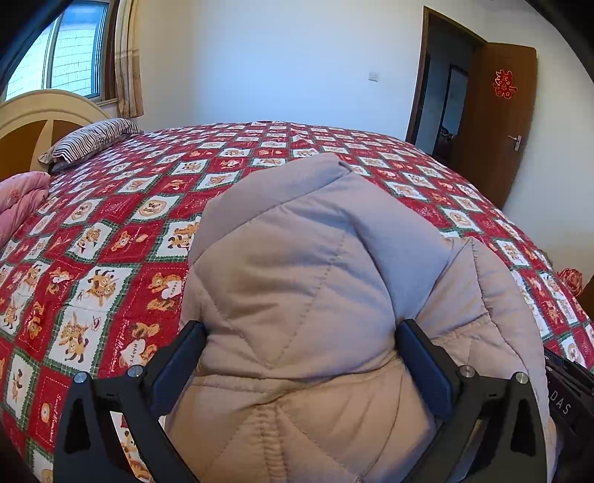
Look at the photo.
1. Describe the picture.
A black gripper is at a puffy beige quilted item in front of a bed with a red patterned bedspread, in a bedroom with a window and an open brown door.
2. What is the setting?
A bedroom, over a bed
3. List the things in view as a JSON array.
["puffy beige quilted item", "bed", "red patterned bedspread", "striped pillow", "pink fabric", "headboard", "window", "curtain", "brown door", "red door decoration", "light switch", "black gripper"]
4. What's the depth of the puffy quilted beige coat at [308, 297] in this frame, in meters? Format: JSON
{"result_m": 0.090}
